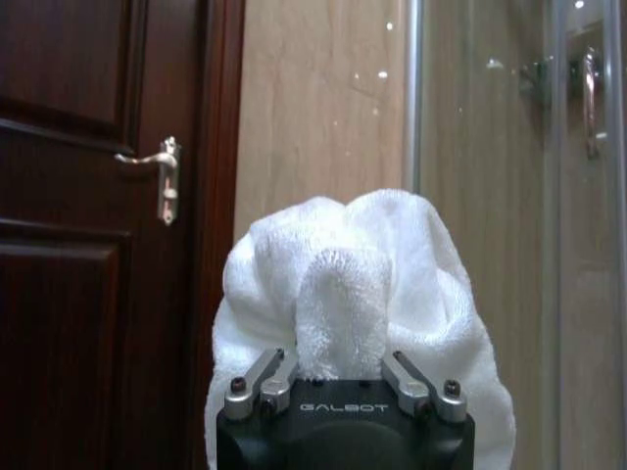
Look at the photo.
The scene depth at the spot at [440, 117] is 0.938 m.
The distance from the camera to the towel at [358, 294] comes out to 0.162 m.
Of the spot at [53, 34] and the spot at [427, 65], the camera is closer to the spot at [53, 34].
From the viewpoint of this photo, the spot at [217, 254] is 0.669 m away.
